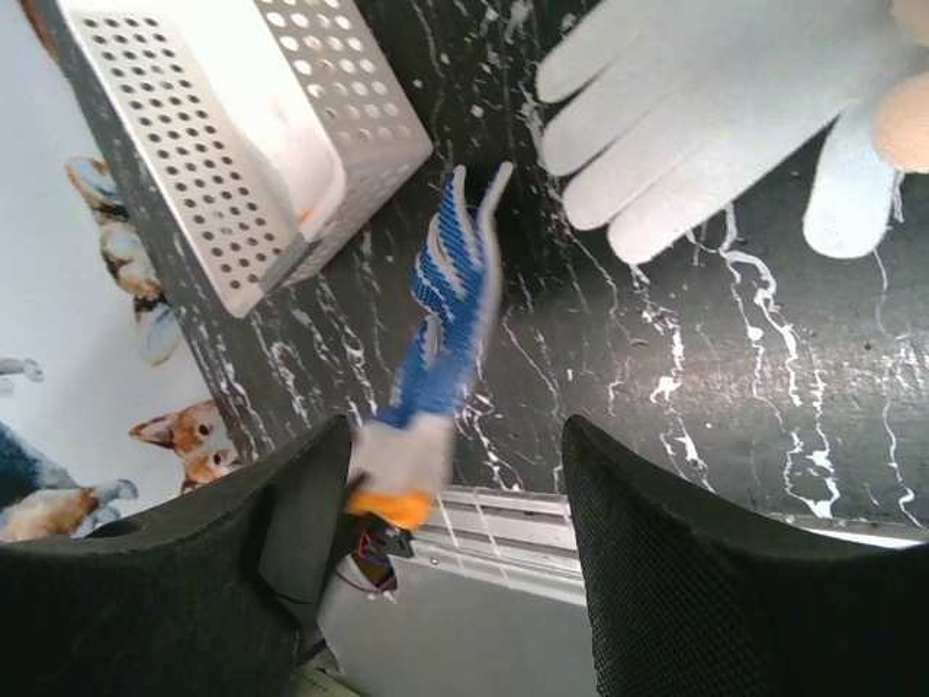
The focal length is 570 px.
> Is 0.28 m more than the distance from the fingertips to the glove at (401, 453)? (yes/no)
Yes.
